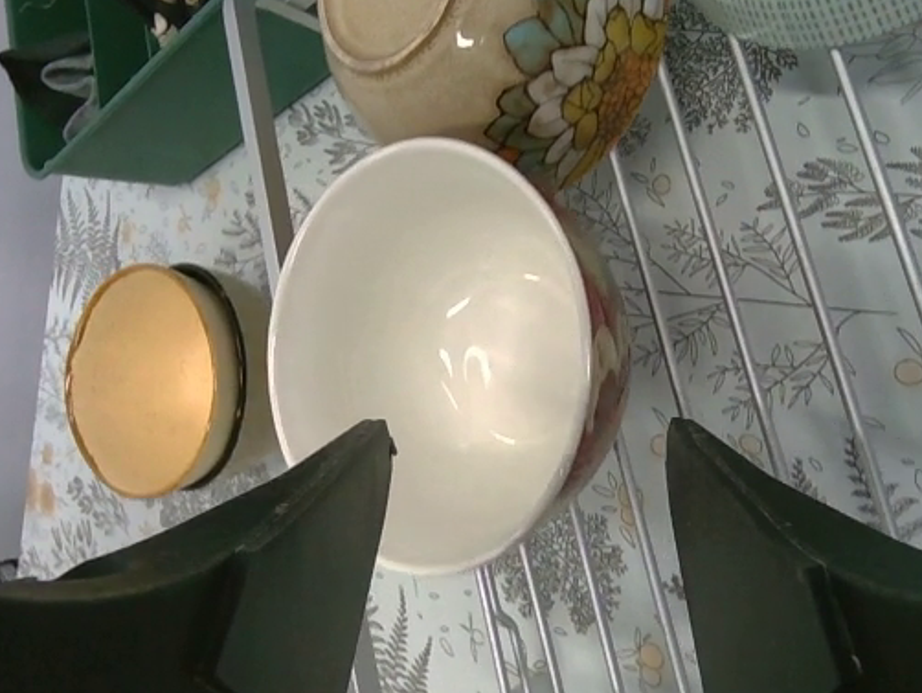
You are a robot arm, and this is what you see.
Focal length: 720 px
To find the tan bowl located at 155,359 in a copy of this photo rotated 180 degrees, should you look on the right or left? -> Right.
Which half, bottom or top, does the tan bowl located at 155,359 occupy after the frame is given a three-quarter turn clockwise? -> Bottom.
